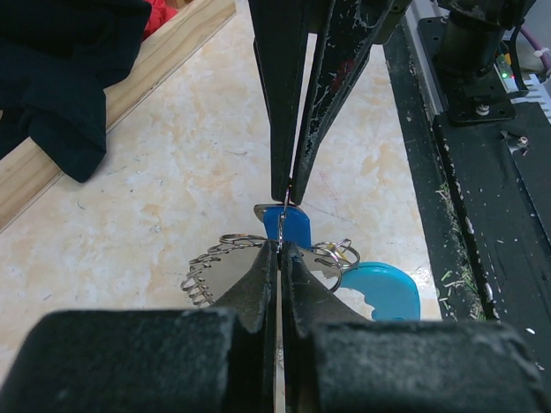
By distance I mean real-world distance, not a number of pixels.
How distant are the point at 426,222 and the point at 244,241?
0.249 metres

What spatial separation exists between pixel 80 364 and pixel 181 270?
1.016 ft

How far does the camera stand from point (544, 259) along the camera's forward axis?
29.3 cm

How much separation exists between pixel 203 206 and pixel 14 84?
23.1cm

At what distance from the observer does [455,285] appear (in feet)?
1.009

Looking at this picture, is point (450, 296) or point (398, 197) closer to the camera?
point (450, 296)

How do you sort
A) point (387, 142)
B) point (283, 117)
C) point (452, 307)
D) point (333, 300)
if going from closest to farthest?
point (333, 300)
point (283, 117)
point (452, 307)
point (387, 142)

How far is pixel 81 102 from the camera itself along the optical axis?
1.202ft

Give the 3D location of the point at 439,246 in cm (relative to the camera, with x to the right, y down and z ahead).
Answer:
(15.7, 3.8, 32.6)

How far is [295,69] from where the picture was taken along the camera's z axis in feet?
0.361

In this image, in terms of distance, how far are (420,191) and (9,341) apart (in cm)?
41.8

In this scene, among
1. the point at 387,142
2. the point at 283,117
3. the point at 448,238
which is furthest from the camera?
the point at 387,142

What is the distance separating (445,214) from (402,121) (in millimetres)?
132

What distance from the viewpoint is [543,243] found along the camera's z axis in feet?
0.983

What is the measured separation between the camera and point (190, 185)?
0.380 meters

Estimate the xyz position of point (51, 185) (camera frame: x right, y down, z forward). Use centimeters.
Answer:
(-26.1, -2.4, 40.1)

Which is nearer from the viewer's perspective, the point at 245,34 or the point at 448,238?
the point at 448,238

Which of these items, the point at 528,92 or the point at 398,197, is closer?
the point at 398,197

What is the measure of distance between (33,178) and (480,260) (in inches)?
18.17

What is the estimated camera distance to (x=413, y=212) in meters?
0.335

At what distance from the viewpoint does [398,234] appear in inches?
12.78

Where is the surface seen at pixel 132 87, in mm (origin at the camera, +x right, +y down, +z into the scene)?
(-181, -151, 438)

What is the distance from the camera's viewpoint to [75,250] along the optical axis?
353mm
